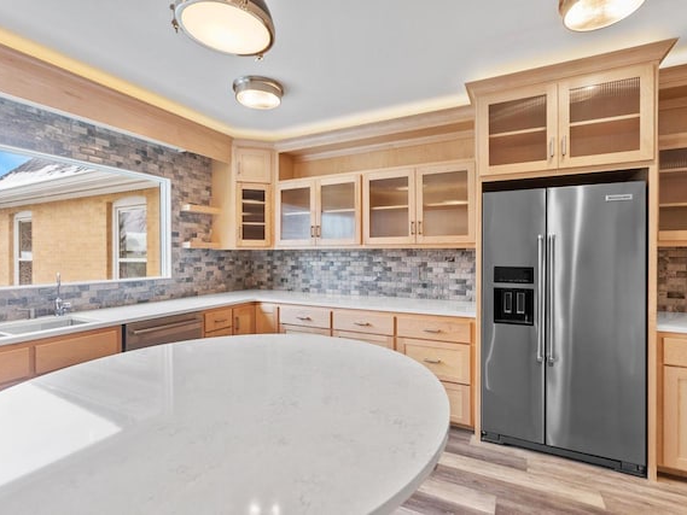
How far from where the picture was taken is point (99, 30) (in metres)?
1.93

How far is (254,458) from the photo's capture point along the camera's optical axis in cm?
63

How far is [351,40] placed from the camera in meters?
1.98

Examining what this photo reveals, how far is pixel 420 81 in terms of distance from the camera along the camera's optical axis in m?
2.44

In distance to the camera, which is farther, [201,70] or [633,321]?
[201,70]

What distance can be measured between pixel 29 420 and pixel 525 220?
2.41 m

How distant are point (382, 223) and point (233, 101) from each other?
60.2 inches

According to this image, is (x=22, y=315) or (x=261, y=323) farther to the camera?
(x=261, y=323)

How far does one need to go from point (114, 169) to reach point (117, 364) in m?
2.26

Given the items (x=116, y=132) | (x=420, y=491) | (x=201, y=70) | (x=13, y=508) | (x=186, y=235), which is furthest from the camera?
(x=186, y=235)

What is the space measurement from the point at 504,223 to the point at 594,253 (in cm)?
54

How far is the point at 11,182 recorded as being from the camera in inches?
96.0

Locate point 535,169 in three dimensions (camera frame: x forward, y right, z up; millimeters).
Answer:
(2238, 1248, 571)

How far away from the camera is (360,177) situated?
3141 mm

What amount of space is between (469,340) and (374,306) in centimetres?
74

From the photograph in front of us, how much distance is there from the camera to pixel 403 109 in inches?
114

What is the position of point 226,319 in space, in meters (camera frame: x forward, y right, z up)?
(3.05, -0.99, -0.52)

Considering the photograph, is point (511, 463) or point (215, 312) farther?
point (215, 312)

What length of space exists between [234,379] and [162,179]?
277 centimetres

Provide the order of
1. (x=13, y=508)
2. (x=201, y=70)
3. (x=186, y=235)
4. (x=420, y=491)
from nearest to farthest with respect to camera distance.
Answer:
(x=13, y=508) → (x=420, y=491) → (x=201, y=70) → (x=186, y=235)

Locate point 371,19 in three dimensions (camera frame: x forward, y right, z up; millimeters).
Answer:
(1807, 145, 1217)

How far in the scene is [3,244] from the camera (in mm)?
2384

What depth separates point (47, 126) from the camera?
8.14ft
